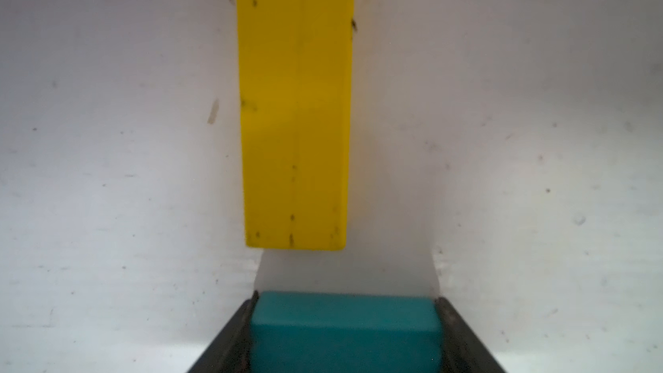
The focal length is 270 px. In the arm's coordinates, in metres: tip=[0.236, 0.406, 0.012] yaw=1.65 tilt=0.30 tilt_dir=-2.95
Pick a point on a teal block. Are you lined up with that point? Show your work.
Teal block: pixel (344, 340)
Where the gripper would land: (341, 313)
Gap right in the image ≈ 0.001 m
Gap up in the image ≈ 0.004 m
Image right, in the arm's axes = (cos(yaw), sin(yaw)) = (cos(1.65), sin(1.65)) = (-0.079, 0.997)
Image up, in the arm's axes = (-sin(yaw), cos(yaw)) = (-0.997, -0.079)
Move = gap right × image right + gap up × image up = 0.001 × (-0.079, 0.997) + 0.004 × (-0.997, -0.079) = (-0.004, 0.001) m
Goal = tip + move = (0.236, 0.406) + (-0.004, 0.001) = (0.232, 0.407) m
Distance to move = √((-0.004)² + 0.001²) = 0.004 m
Lined up (within 0.02 m)? 0.004 < 0.02, so yes
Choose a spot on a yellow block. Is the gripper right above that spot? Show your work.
Yellow block: pixel (295, 88)
Where the gripper would land: (341, 313)
Gap right in the image ≈ -0.012 m
Gap up in the image ≈ 0.071 m
Image right, in the arm's axes = (cos(yaw), sin(yaw)) = (cos(1.65), sin(1.65)) = (-0.079, 0.997)
Image up, in the arm's axes = (-sin(yaw), cos(yaw)) = (-0.997, -0.079)
Move = gap right × image right + gap up × image up = -0.012 × (-0.079, 0.997) + 0.071 × (-0.997, -0.079) = (-0.070, -0.018) m
Goal = tip + move = (0.236, 0.406) + (-0.070, -0.018) = (0.166, 0.388) m
Distance to move = √((-0.070)² + (-0.018)²) = 0.072 m
Lined up (within 0.02 m)? 0.072 ≥ 0.02, so no
